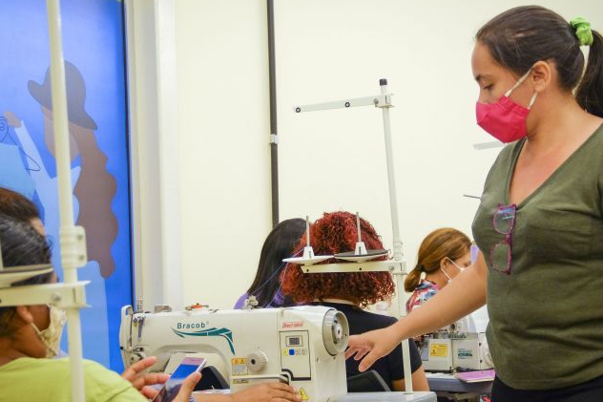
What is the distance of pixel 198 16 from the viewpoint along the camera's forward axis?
12.9 ft

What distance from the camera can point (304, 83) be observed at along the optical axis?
14.3 ft

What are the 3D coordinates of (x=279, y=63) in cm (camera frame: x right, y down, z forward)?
(-11, -69, 428)

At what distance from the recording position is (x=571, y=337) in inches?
55.5

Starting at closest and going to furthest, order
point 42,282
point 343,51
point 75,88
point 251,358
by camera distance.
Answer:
point 42,282
point 251,358
point 75,88
point 343,51

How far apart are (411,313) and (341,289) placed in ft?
2.12

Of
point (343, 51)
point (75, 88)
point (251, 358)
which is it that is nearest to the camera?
point (251, 358)

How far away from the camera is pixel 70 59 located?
349 cm

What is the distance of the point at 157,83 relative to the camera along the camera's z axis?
3670mm

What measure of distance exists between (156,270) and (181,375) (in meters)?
0.89

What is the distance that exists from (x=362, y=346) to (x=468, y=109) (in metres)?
3.34

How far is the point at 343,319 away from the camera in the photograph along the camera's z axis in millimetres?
2086

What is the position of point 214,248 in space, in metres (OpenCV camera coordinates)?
(-0.40, 0.22, 3.91)

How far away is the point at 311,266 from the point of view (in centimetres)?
234

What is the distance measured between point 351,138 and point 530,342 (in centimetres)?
313

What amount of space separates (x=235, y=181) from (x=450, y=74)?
5.54 feet

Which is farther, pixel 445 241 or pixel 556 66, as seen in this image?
pixel 445 241

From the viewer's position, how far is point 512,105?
1.57 metres

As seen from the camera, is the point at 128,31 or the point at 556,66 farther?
the point at 128,31

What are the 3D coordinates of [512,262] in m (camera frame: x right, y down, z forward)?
(0.37, 0.11, 1.50)

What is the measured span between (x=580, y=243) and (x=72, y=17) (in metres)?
2.66

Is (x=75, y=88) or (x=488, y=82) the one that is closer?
(x=488, y=82)

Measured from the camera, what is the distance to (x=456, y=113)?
198 inches
